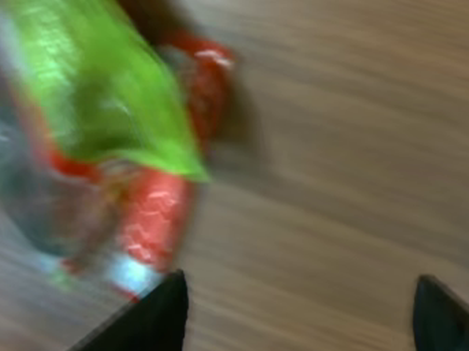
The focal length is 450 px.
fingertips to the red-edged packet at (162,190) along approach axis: 0.13 metres
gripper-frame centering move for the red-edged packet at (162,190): 0.07 metres to the left / 0.05 metres down
